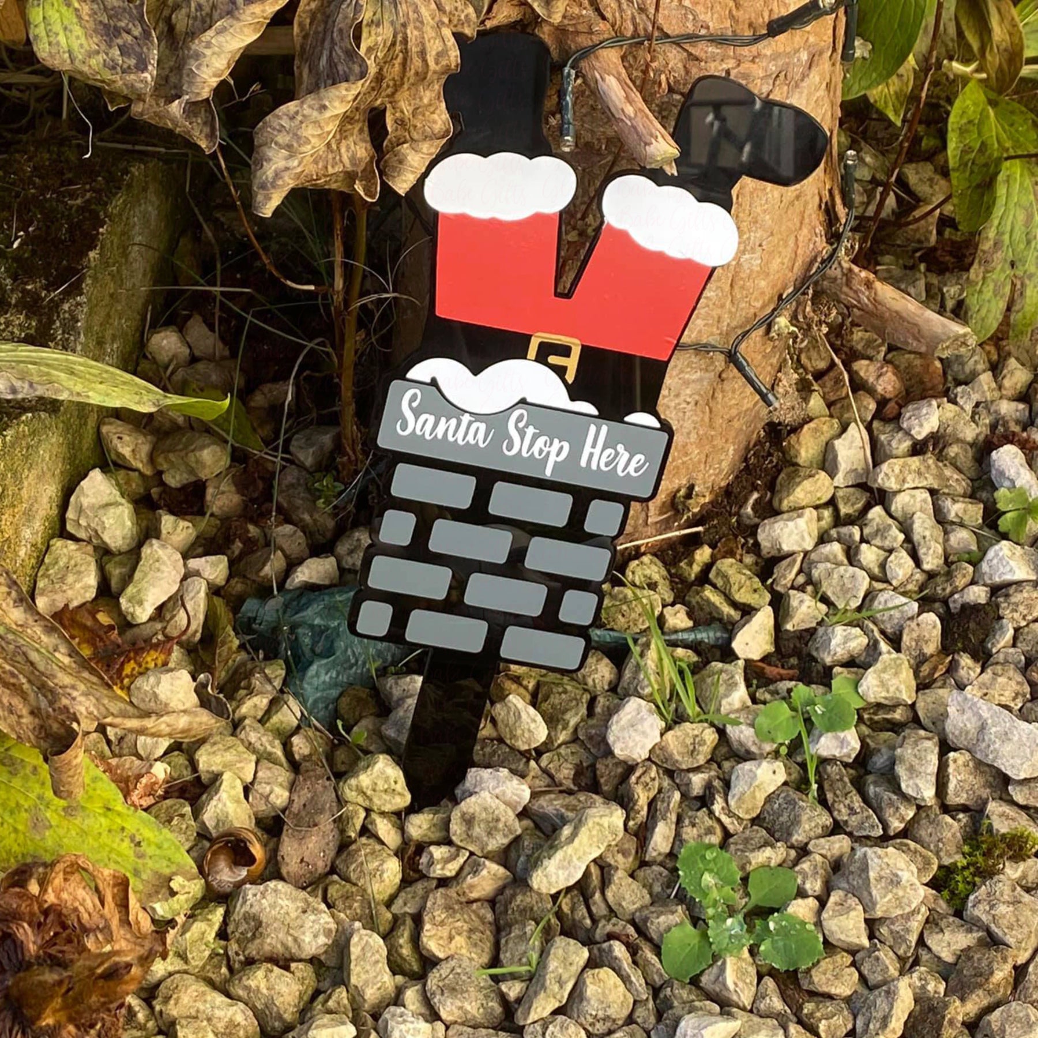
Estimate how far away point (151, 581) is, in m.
0.681
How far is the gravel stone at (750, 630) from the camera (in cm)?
70.3
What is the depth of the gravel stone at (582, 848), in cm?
63.1
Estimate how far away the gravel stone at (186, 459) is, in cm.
72.1
